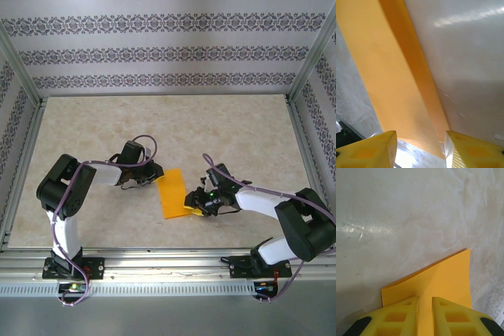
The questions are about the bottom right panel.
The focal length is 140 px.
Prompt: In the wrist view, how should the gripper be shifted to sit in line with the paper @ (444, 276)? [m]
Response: right: 0.016m and up: 0.004m

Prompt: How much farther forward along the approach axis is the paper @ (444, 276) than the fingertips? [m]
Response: 0.026m

